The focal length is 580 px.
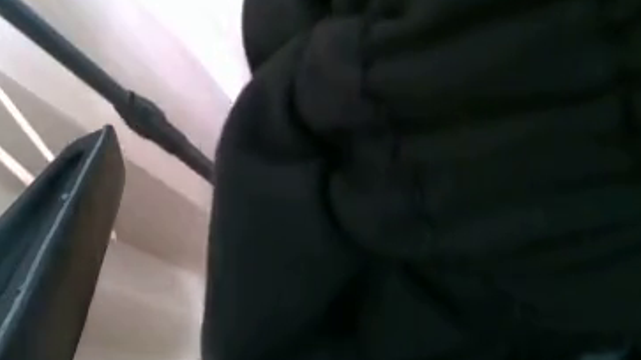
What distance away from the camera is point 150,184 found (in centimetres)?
93.0

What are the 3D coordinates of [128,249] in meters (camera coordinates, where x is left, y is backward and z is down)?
(0.326, -0.961, 0.118)

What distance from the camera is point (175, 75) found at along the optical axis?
967mm

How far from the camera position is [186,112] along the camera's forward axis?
1047 mm

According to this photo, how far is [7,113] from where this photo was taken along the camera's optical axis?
690 millimetres

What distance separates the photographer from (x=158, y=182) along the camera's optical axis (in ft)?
3.07

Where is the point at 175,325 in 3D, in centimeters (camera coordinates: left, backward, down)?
(26.4, -104.0, 26.6)

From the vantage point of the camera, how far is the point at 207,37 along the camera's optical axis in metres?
1.05

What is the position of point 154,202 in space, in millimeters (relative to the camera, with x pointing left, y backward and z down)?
(277, -951, 37)

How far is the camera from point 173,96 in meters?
1.00

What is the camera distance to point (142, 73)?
3.029 feet

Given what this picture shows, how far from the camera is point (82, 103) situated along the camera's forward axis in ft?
2.59
